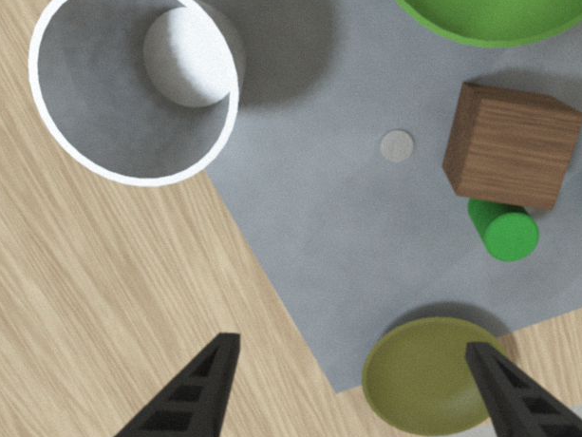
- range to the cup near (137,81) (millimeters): 291
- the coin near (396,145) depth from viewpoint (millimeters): 306
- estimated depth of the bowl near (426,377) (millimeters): 364
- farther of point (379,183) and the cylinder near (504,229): point (379,183)
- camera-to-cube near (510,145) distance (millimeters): 254
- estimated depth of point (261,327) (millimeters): 366
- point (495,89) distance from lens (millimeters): 278
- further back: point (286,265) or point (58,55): point (286,265)
